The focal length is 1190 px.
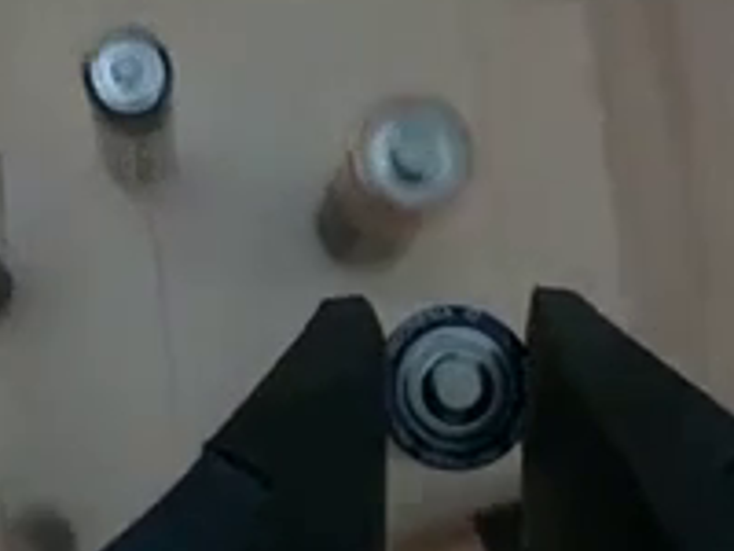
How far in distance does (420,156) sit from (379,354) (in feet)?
0.132

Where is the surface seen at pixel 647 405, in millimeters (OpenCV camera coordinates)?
(19, 9, 83)

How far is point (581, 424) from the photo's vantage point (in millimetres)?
82

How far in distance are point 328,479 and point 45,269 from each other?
109 millimetres

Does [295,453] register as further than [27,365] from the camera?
No

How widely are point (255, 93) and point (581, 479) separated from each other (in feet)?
0.356

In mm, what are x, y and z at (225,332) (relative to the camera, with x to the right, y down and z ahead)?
(-21, 8, 173)

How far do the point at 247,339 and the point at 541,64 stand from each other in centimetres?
6.2

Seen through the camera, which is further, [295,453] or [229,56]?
[229,56]

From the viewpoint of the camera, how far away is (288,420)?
0.263 feet

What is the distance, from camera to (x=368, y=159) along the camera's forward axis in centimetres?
12.8

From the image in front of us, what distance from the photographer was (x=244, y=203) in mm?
176

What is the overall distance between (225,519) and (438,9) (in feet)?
0.425

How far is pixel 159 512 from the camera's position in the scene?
0.069m

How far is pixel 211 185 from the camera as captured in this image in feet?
0.575

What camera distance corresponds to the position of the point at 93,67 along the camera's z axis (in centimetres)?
13.1

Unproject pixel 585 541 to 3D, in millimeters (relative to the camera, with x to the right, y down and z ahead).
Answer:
(14, 17, 82)

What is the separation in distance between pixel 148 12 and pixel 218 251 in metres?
0.038

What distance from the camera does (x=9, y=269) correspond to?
0.170 metres

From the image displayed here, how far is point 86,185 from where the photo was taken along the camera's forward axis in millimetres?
173
